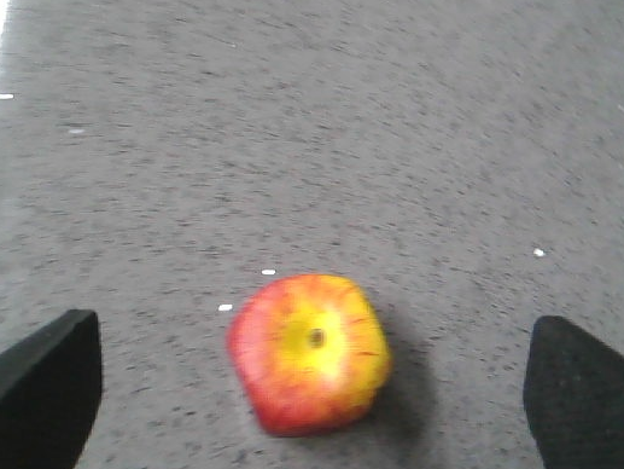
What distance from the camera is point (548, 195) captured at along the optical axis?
361 mm

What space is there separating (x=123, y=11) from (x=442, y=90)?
8.48 inches

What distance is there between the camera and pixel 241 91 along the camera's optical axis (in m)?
0.370

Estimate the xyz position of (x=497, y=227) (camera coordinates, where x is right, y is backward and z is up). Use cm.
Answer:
(10.8, -34.7, 0.4)

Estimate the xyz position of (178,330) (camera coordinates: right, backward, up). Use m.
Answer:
(-0.066, -0.300, -0.048)

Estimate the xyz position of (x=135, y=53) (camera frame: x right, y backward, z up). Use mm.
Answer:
(-111, -374, 114)

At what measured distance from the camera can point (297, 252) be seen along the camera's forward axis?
326mm

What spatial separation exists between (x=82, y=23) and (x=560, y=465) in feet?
1.243

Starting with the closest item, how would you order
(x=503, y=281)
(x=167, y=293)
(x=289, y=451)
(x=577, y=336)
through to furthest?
(x=577, y=336) → (x=289, y=451) → (x=167, y=293) → (x=503, y=281)

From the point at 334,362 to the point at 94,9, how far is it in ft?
0.950

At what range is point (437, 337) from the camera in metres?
0.313

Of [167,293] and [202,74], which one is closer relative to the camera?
[167,293]

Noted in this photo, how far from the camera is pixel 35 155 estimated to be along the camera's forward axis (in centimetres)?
33.5

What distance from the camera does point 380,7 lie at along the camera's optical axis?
41.6cm

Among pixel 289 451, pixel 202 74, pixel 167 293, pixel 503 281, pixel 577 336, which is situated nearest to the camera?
pixel 577 336

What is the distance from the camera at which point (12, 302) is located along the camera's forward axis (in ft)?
0.978

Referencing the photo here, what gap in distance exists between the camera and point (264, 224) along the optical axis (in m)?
0.331

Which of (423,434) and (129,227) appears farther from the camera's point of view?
(129,227)

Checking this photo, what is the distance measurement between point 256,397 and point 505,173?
217 millimetres

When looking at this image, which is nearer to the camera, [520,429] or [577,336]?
[577,336]

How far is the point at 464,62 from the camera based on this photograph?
1.318 ft

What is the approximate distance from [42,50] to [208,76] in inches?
4.00

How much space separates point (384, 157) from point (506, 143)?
0.081 m
